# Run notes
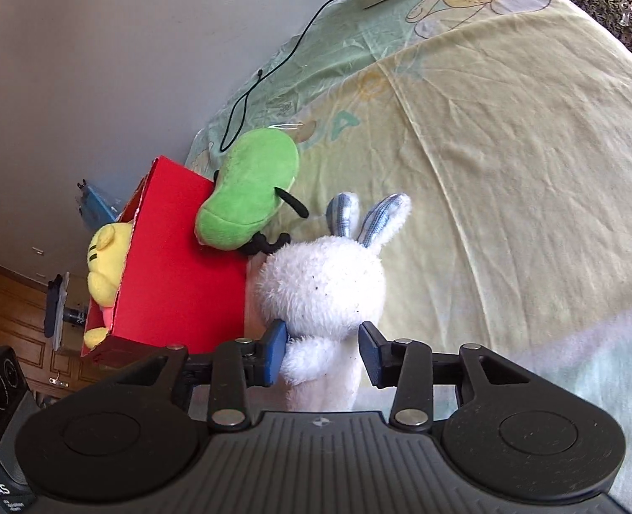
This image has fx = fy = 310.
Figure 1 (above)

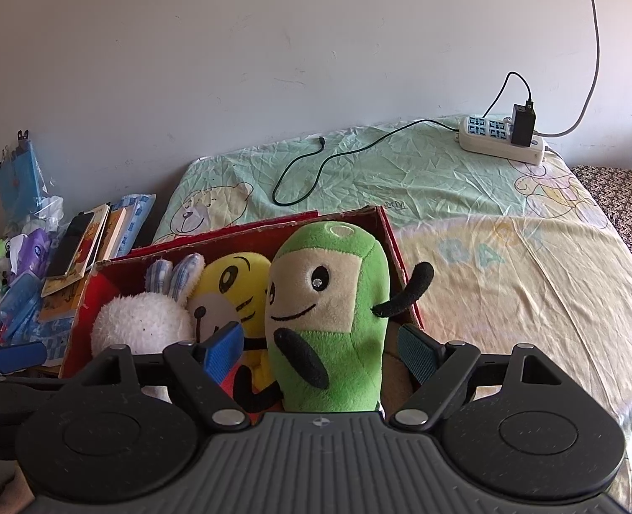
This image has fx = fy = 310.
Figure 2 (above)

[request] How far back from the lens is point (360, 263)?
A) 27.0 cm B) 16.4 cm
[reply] B
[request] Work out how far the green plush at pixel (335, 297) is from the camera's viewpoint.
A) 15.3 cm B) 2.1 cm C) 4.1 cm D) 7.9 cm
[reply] A
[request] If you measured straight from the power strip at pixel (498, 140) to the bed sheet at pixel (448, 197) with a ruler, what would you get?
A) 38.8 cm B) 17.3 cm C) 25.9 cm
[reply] B
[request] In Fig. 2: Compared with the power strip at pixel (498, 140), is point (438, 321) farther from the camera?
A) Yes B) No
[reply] B
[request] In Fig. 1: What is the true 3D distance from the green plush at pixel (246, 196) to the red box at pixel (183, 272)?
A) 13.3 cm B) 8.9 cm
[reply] B
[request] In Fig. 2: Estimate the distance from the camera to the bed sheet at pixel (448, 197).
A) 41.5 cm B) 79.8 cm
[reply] A
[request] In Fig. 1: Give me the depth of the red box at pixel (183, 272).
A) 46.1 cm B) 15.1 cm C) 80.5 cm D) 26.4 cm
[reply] D
